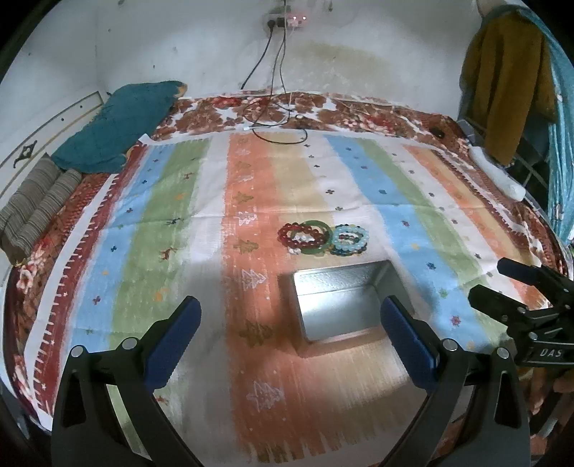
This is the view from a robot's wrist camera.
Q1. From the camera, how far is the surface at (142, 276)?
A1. 29.3cm, roughly.

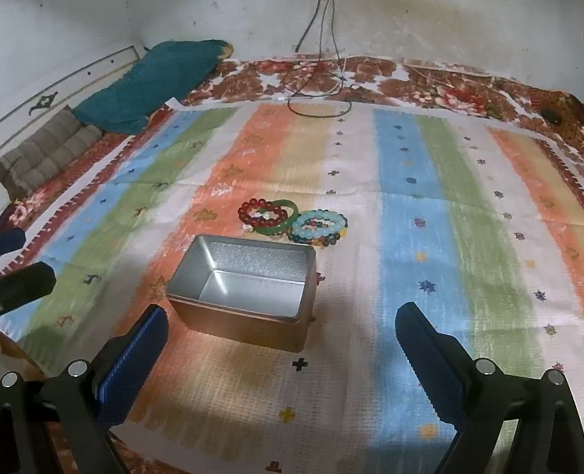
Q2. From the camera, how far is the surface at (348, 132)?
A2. 60.9cm, roughly.

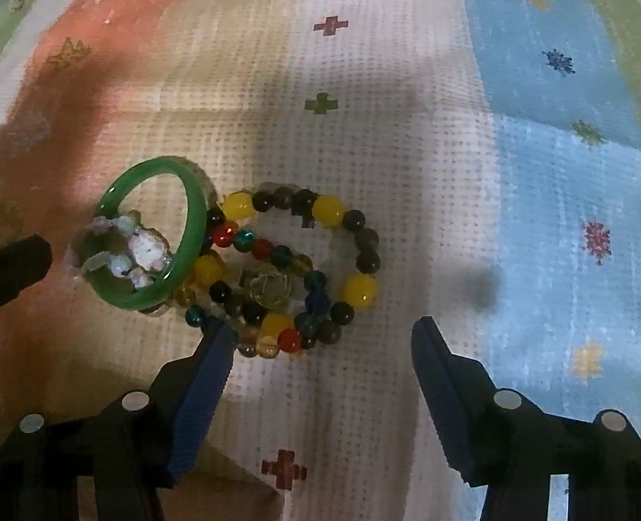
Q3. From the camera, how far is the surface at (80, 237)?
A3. 16.5cm, roughly.

